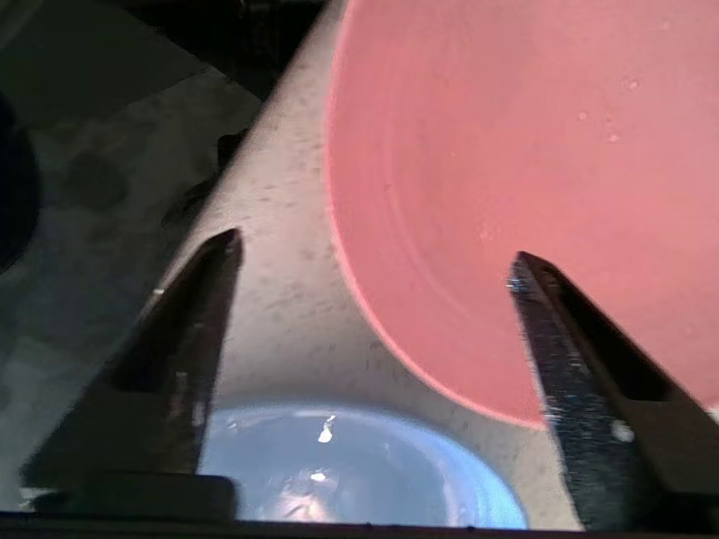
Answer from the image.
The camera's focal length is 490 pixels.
Q: How far from the camera would you say the surface at (296,204) is? (Unit: m)
A: 0.173 m
Q: How far from the camera would you say the surface at (86,62) is? (Unit: m)
A: 0.145 m
Q: How far from the camera would you say the surface at (419,515) is? (Unit: m)
A: 0.228 m
Q: How far from the camera would you say the surface at (401,304) is? (Unit: m)
A: 0.181 m
Q: How far from the camera would you say the surface at (314,342) is? (Unit: m)
A: 0.186 m
Q: How far from the camera would you say the surface at (615,278) is? (Unit: m)
A: 0.196 m
Q: Can you tell how far the surface at (695,358) is from the camera? (Unit: m)
A: 0.211 m
